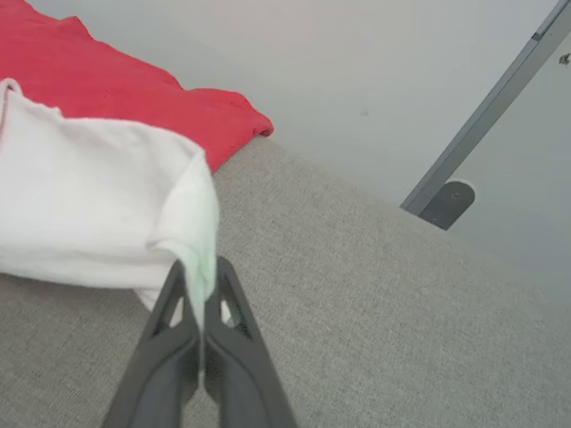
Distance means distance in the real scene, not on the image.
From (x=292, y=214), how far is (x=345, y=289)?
0.062 metres

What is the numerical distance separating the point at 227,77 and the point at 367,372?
0.434m

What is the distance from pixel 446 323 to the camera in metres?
0.311

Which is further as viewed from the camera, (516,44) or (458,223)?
(458,223)

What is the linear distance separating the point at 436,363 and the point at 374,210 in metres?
0.117

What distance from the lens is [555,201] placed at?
62.3cm

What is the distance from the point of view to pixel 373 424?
246mm

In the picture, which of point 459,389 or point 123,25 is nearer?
point 459,389

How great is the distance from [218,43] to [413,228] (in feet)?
1.133

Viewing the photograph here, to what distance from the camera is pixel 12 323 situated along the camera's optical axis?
201mm

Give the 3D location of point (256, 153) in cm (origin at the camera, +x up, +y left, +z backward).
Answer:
(4.7, 2.3, -35.6)

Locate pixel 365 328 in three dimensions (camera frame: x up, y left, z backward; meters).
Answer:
(-0.067, -0.045, -0.282)

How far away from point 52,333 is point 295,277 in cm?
14.3

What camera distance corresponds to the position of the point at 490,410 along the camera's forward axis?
28.2 cm

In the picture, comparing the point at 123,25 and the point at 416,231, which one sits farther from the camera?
the point at 123,25

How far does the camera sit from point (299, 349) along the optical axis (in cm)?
25.3

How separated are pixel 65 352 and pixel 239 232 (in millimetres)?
127

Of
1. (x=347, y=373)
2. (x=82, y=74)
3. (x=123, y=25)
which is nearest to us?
(x=347, y=373)

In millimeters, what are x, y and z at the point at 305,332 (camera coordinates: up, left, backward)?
(-66, -10, -262)

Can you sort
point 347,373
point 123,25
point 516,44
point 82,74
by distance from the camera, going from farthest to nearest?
point 123,25, point 516,44, point 82,74, point 347,373

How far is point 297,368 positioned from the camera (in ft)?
0.807

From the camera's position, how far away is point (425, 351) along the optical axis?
28.9 centimetres

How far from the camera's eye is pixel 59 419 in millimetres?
187
